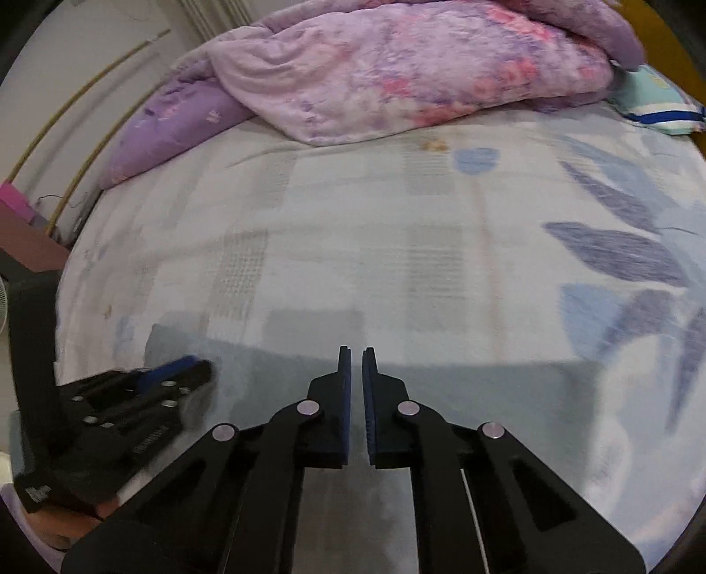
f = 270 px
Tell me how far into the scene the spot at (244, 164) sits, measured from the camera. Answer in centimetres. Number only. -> 41.6
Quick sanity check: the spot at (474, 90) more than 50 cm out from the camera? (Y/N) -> N
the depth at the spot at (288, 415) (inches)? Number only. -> 3.1
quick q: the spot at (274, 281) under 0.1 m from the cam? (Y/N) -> N
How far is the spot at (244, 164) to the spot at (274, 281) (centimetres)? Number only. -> 26.9
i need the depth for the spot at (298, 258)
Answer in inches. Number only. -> 11.5
